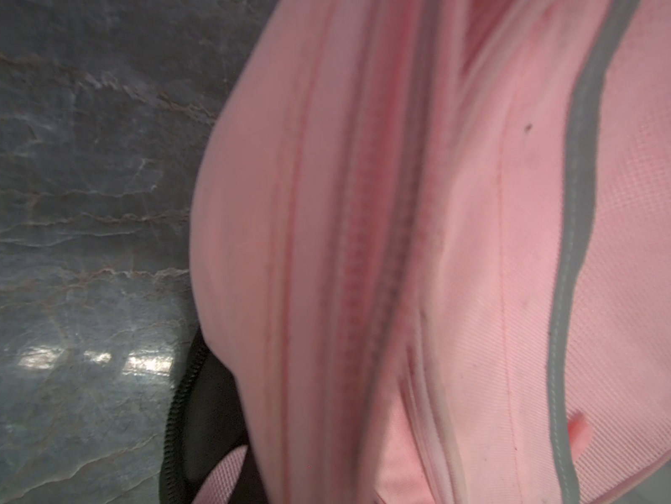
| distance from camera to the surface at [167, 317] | 112 mm |
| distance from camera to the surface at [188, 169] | 101 mm |
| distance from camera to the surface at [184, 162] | 100 mm |
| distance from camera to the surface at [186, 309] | 114 mm |
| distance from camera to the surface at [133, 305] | 104 mm |
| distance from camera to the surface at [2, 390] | 92 mm |
